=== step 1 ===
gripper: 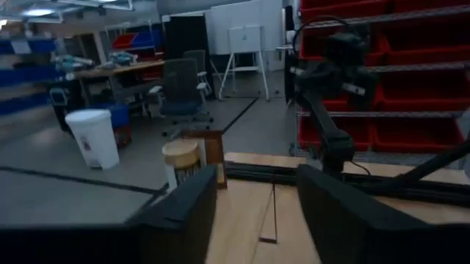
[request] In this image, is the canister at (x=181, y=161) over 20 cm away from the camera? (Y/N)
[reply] Y
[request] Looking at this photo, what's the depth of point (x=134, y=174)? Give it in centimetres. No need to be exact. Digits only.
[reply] 246
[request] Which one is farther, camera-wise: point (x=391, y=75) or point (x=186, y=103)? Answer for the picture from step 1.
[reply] point (x=186, y=103)
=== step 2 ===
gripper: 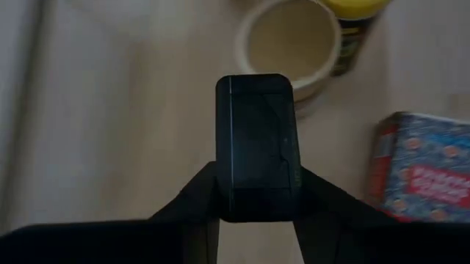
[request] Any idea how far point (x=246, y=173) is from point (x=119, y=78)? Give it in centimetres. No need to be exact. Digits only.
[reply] 28
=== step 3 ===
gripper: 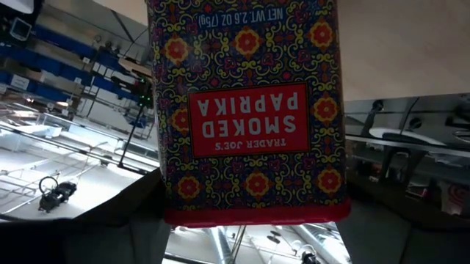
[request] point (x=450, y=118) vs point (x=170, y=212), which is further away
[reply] point (x=450, y=118)
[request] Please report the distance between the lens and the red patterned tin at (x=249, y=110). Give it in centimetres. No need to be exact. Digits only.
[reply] 7
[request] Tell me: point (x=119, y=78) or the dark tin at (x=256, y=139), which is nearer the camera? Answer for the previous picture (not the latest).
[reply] dark tin at (x=256, y=139)
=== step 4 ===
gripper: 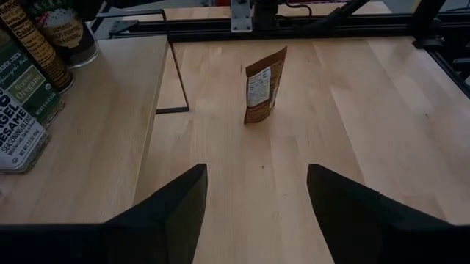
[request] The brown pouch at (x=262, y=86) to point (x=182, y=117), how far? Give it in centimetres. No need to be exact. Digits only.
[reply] 16
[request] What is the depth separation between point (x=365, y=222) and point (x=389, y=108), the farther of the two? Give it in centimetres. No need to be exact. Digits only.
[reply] 36
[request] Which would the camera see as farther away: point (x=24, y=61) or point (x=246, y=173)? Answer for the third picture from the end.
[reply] point (x=24, y=61)
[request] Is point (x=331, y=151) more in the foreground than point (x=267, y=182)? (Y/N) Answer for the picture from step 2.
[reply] N
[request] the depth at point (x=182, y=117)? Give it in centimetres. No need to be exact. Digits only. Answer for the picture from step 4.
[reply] 42
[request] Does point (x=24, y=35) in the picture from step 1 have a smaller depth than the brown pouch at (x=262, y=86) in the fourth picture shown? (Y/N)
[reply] N
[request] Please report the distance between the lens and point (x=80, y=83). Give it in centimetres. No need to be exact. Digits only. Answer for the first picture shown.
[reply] 336
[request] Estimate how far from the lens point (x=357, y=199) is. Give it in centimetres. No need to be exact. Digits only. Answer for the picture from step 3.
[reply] 8
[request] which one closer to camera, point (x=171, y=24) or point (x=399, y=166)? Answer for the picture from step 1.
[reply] point (x=399, y=166)
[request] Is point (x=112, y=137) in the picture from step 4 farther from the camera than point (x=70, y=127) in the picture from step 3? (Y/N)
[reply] N
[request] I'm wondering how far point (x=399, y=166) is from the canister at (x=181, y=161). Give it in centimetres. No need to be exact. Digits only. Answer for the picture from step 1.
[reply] 69
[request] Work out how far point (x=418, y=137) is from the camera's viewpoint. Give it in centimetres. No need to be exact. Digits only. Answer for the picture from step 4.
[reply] 39
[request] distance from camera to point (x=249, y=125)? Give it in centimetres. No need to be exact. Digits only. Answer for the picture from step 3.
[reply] 7
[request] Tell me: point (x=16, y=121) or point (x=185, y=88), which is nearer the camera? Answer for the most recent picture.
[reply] point (x=16, y=121)
